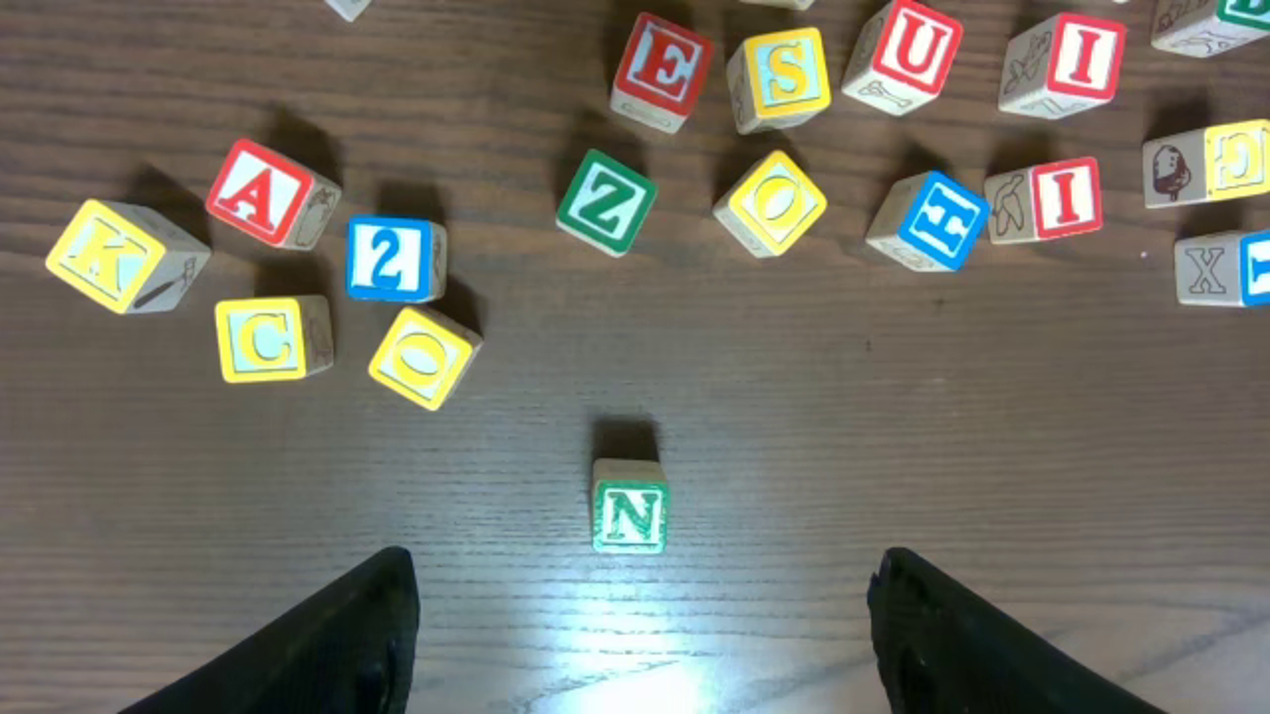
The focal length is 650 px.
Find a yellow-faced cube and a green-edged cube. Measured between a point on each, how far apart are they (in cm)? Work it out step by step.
Yellow-faced cube: pixel (429, 348), depth ≈ 24.0 cm
Green-edged cube: pixel (606, 207), depth ≈ 24.1 cm
Gap in the image plane ≈ 8.4 cm
Depth gap = 24.1 − 24.0 = 0.1 cm
Total distance = √(gap in the image plane² + depth gap²) = √(8.4² + 0.1²) = 8.4 cm
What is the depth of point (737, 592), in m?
0.298
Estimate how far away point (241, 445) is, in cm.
26.6
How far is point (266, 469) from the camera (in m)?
0.269
